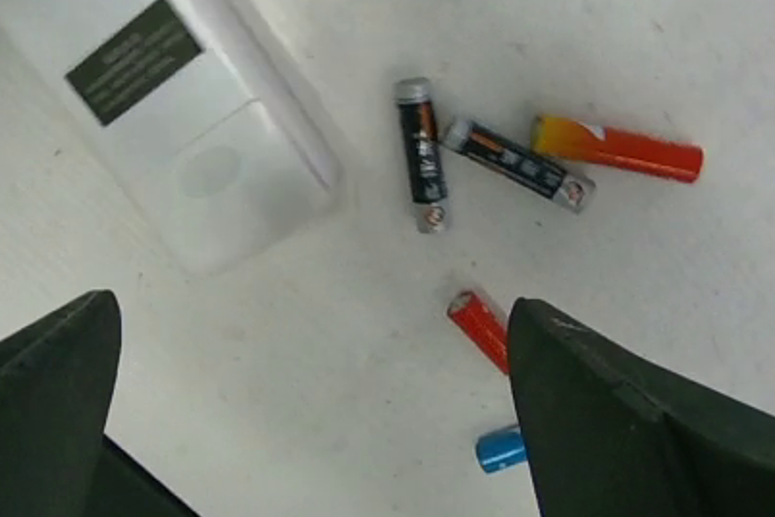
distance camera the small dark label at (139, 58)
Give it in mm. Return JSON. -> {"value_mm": 195}
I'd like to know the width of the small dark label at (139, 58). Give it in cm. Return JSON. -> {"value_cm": 1.6}
